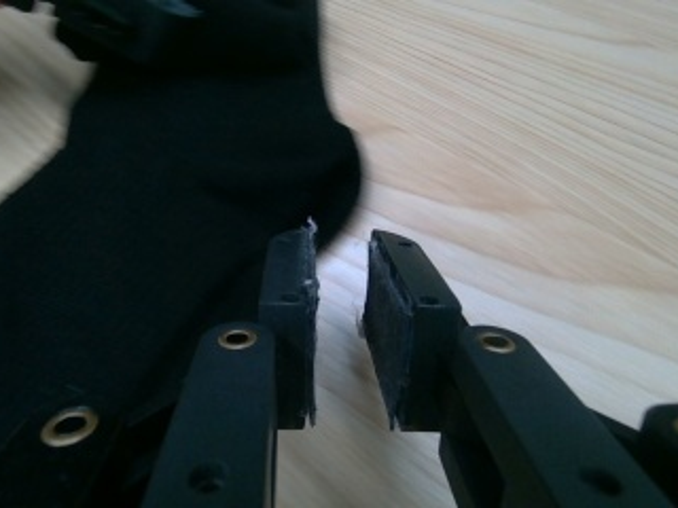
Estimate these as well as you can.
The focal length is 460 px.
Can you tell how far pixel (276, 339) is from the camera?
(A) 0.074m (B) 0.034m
(A)

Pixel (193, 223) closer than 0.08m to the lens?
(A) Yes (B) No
(B)

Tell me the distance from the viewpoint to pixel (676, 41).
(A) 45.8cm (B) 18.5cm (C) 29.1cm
(B)

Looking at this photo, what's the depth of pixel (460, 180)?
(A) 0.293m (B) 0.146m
(B)

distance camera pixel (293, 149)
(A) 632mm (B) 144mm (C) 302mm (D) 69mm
(B)

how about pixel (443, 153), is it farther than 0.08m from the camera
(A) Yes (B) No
(A)

